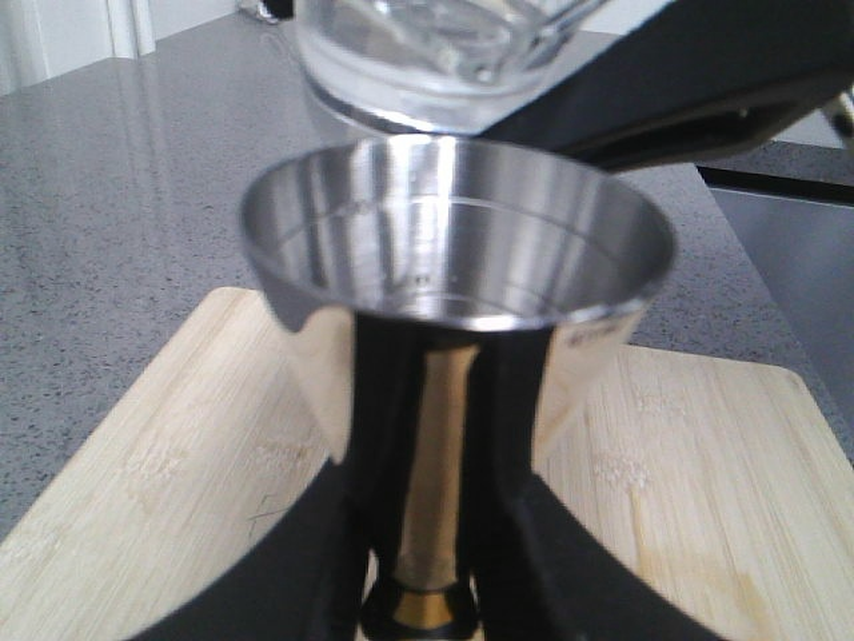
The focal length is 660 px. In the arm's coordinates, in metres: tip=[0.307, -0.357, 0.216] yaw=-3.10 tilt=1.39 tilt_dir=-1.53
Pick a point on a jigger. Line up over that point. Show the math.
Jigger: pixel (453, 287)
Spot straight below the gripper: (425, 481)
Gap right in the picture ≈ 0.002 m
Gap up in the picture ≈ 0.000 m
Picture right, in the arm's axes = (cos(yaw), sin(yaw)) = (cos(-3.10), sin(-3.10)) = (-0.999, -0.042)
Picture up, in the arm's axes = (-sin(yaw), cos(yaw)) = (0.042, -0.999)
Move = gap right × picture right + gap up × picture up = 0.002 × (-0.999, -0.042) + 0.000 × (0.042, -0.999) = (-0.002, 0.000) m
Target = tip + move = (0.307, -0.357) + (-0.002, 0.000) = (0.305, -0.357) m
Distance to move = √((-0.002)² + 0.000²) = 0.002 m
Lined up before the move (within 0.02 m)? 0.002 < 0.02, so yes
